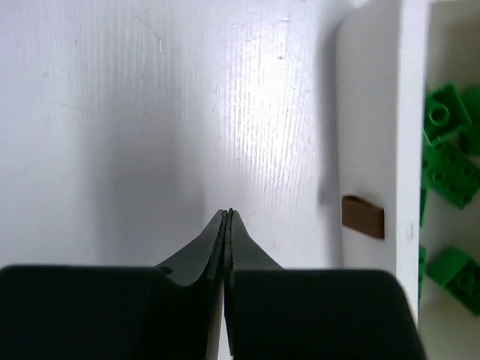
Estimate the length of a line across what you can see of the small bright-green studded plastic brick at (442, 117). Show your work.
Actual size ≈ 3.5 cm
Edges: (431, 92), (451, 136)
Size in the image = √((451 − 431)² + (136 − 92)²) = 48 px
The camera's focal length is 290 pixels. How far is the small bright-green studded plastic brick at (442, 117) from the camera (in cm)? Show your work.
Depth = focal length × actual size ÷ size in the image = 290 × 3.5 ÷ 48 = 21.1 cm
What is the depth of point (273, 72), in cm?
20.8
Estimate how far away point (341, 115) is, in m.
0.207
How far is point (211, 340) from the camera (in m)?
0.072
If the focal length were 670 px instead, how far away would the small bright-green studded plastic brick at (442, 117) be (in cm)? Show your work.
Depth = focal length × actual size ÷ size in the image = 670 × 3.5 ÷ 48 = 48.9 cm
